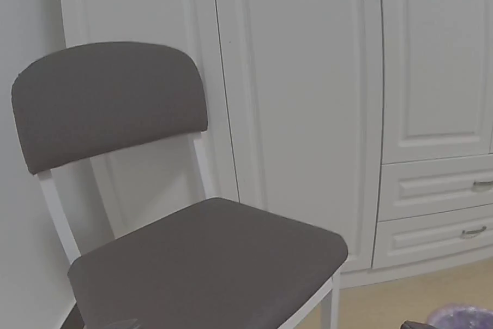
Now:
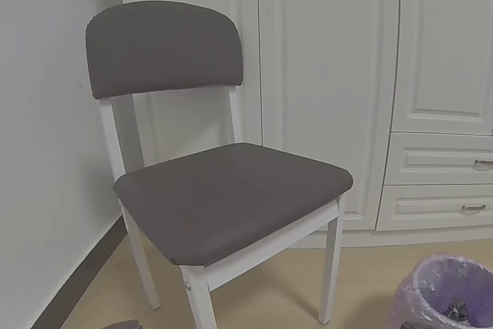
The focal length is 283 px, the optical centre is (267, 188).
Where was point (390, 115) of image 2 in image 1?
[379, 146]
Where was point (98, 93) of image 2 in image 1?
[34, 166]
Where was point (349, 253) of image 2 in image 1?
[346, 296]
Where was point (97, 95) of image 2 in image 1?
[33, 169]
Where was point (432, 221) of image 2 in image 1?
[431, 250]
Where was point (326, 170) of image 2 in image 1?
[317, 238]
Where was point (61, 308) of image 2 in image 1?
out of view
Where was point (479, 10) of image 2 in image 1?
[469, 18]
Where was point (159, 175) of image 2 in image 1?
[116, 259]
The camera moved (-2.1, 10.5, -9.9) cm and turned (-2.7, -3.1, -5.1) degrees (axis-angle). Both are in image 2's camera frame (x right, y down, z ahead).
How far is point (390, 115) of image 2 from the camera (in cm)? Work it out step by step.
Same point in image 1: (379, 146)
Lens distortion: too large to triangulate
Depth by eye: about 80.7 cm
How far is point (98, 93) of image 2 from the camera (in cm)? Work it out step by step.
Same point in image 1: (34, 166)
Lens distortion: too large to triangulate
Depth by eye: about 51.0 cm
